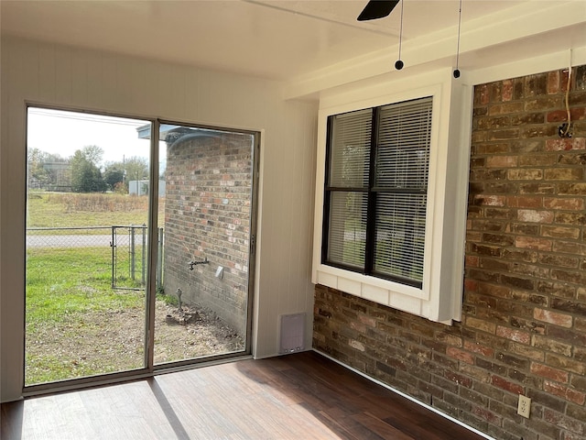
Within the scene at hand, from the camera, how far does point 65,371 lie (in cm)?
352

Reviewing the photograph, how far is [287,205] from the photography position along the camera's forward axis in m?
4.34

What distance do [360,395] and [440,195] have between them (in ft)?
5.24

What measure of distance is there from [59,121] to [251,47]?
147cm

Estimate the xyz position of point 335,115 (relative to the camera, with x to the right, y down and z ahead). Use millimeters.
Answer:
(351, -864, 3943)

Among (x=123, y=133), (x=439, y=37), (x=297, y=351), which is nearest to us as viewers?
(x=439, y=37)

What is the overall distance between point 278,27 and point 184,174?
5.13 feet

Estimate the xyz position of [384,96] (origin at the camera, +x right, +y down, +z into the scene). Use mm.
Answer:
(659, -891, 3463)

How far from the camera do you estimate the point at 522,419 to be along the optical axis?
2.79 meters

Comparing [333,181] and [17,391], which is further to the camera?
[333,181]

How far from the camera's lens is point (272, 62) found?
11.7ft

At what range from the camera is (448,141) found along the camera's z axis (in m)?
3.01

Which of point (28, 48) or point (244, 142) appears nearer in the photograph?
point (28, 48)

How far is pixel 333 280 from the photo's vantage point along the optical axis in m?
3.98

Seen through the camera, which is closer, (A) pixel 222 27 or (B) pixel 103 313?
(A) pixel 222 27

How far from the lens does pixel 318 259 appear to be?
411cm

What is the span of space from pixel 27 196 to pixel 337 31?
237 centimetres

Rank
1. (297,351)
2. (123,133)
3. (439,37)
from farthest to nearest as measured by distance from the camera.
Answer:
(297,351)
(123,133)
(439,37)

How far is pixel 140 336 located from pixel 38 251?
1.01m

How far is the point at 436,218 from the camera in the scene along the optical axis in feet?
10.1

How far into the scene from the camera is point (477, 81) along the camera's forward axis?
3.01 metres

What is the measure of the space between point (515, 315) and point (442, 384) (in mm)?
763

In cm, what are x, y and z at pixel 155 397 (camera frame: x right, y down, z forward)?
(-98, 126, 341)
